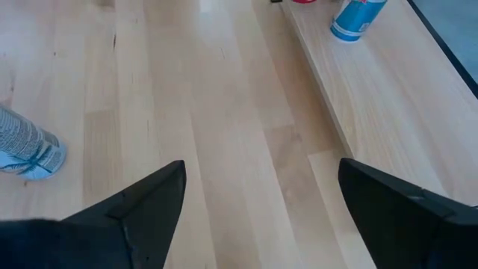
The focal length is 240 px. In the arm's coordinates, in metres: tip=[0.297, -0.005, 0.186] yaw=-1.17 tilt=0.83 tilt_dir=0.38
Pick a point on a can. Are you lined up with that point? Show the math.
Can: pixel (352, 19)
Spot straight below the gripper: (243, 227)
Offset right in the picture ≈ 0.144 m
Offset up in the picture ≈ 0.253 m
Picture right, in the arm's axes = (cos(yaw), sin(yaw)) = (cos(-1.17), sin(-1.17)) = (0.390, -0.921)
Picture up, in the arm's axes = (-sin(yaw), cos(yaw)) = (0.921, 0.390)
Move = offset right × picture right + offset up × picture up = 0.144 × (0.390, -0.921) + 0.253 × (0.921, 0.390) = (0.289, -0.034) m
Target = tip + move = (0.297, -0.005) + (0.289, -0.034) = (0.586, -0.039) m
Distance to move = √(0.289² + (-0.034)²) = 0.291 m
Lined up (within 0.02 m)? 0.291 ≥ 0.02, so no
